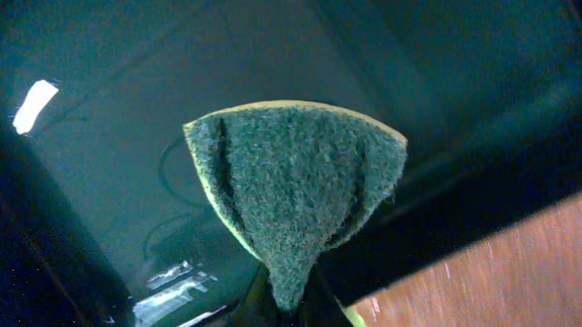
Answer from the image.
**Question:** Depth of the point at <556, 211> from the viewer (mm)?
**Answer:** I'd estimate 135 mm.

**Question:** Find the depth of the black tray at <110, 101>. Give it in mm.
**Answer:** It's roughly 136 mm from the lens.

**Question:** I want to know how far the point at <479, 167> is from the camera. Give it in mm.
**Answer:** It's about 132 mm away.

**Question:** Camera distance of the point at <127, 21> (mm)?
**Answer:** I'd say 131 mm.

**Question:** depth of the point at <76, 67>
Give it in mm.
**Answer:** Approximately 134 mm.

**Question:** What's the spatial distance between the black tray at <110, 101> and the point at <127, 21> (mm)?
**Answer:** They're about 37 mm apart.

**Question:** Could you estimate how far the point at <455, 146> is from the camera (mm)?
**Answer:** Looks like 131 mm.

